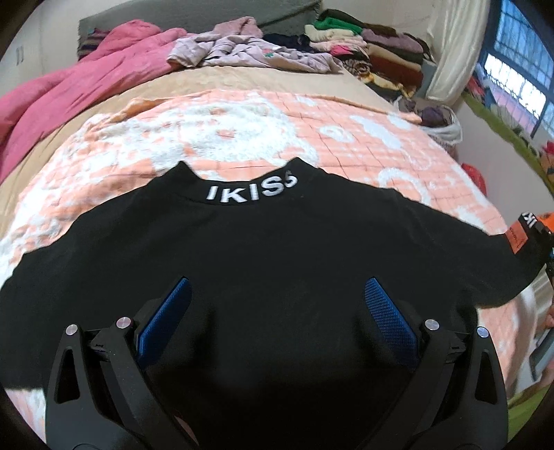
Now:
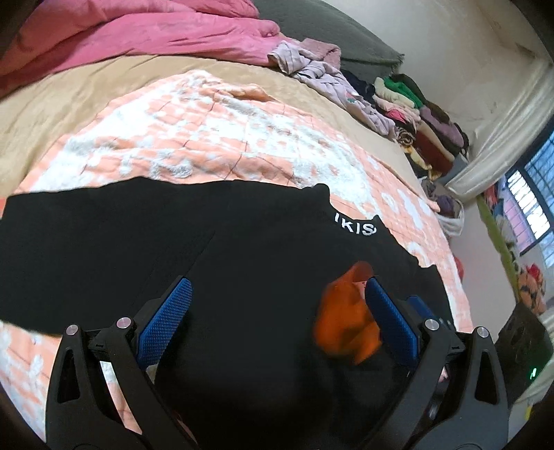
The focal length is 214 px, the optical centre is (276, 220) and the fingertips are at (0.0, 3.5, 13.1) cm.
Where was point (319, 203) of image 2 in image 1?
[172, 191]
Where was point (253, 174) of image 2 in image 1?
[108, 196]
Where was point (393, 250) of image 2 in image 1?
[340, 196]
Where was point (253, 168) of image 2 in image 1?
[106, 190]
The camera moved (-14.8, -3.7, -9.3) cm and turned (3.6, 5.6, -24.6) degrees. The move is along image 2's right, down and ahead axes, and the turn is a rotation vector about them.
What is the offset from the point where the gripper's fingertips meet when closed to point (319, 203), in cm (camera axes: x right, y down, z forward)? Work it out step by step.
Same point in image 1: (172, 191)
Lens distortion: small
Without the rotation = (172, 191) rotated by (-3.6, -5.6, 24.6) degrees = (167, 157)
Shift in x = 167 − 319 = -152 px
Pixels from centre = 167 − 276 = -109 px
Depth = (focal length × move right − pixels from centre × move ahead) / shift = (214 × (-14.8) − (-109) × (-9.3)) / (-152) = (-3167.2 − 1013.7) / (-152) = -4180.9 / (-152) = 27.5 cm
Right of the camera = (x − centre x) × depth / focal length = (319 − 276) × 27.5 / 214 = 5.5 cm
Down from the camera = (y − centre y) × depth / focal length = (203 − 220) × 27.5 / 214 = -2.2 cm
From the fingertips = (right, down, depth) − fingertips = (5.5, -2.2, 27.5) − (0.0, 3.5, 13.1) = (5.5, -5.7, 14.4) cm
Between the fingers? no
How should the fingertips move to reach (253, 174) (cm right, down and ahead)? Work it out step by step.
Same point in image 1: (108, 196)
Lens distortion: too large to triangulate
Estimated depth ≈ 25.9 cm
Right of the camera = (x − centre x) × depth / focal length = (253 − 276) × 25.9 / 214 = -2.8 cm
Down from the camera = (y − centre y) × depth / focal length = (174 − 220) × 25.9 / 214 = -5.6 cm
From the fingertips = (right, down, depth) − fingertips = (-2.8, -5.6, 25.9) − (0.0, 3.5, 13.1) = (-2.8, -9.1, 12.8) cm
Between the fingers? no
